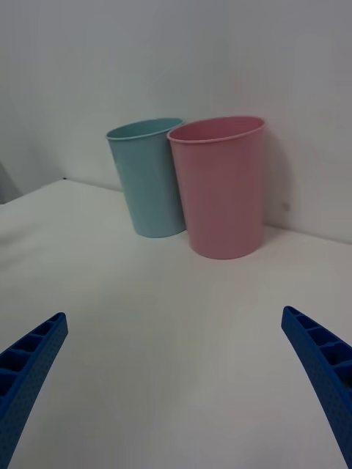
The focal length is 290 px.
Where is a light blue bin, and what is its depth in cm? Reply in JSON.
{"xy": [150, 179], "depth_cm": 56.5}
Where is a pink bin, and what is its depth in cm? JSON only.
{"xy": [224, 191], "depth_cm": 45.6}
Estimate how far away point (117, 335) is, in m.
0.420
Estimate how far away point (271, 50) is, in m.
0.443
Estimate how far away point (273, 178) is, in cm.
54.8
